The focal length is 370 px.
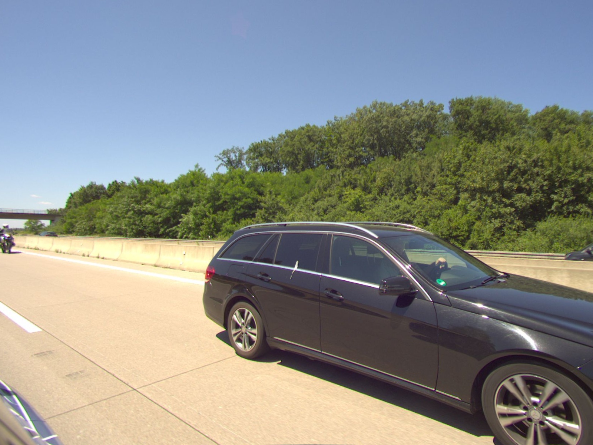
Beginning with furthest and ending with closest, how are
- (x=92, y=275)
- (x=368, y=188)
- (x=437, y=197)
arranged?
(x=368, y=188) > (x=437, y=197) > (x=92, y=275)

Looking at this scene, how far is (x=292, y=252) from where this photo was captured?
18.6 feet

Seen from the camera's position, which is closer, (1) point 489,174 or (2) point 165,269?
(2) point 165,269

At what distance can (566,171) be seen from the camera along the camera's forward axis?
28.3 meters

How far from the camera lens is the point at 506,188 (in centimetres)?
2903

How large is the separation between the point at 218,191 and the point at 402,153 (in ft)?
117

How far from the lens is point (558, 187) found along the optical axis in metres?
28.2

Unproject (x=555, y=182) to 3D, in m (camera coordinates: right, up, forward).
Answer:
(20.44, 3.08, 28.26)

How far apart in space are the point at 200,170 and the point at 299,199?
24.1 meters

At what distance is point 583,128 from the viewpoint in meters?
37.9

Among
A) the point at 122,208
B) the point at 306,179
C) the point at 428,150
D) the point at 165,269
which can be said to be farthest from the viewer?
the point at 122,208

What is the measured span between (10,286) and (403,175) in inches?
1300

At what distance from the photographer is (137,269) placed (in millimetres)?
13502

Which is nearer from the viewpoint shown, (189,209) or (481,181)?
(481,181)

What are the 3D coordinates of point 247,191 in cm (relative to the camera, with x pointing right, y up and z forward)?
(-711, 437, 5400)

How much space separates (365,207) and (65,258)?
26.1 m

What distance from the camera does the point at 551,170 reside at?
92.5ft

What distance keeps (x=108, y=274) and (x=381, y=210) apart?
30222mm

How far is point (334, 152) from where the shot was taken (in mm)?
73307

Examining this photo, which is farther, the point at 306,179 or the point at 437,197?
the point at 306,179

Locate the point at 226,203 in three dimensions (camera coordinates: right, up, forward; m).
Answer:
(-11.11, 2.90, 59.27)

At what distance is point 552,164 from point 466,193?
6864 mm

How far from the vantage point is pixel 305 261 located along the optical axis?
521 cm
